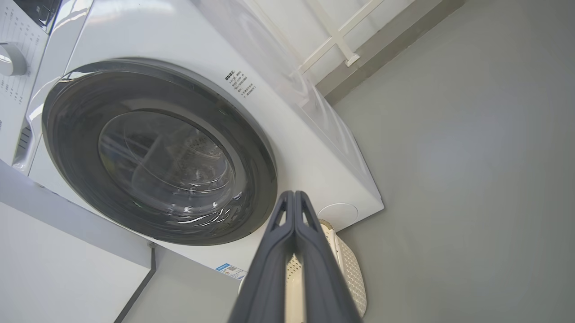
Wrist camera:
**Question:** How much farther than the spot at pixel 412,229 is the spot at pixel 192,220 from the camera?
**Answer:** 0.102 m

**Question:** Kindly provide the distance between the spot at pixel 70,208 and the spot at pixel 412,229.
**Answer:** 2.089 m

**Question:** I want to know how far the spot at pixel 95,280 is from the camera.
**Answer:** 1.399 m

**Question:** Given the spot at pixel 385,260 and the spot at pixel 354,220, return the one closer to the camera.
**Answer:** the spot at pixel 385,260

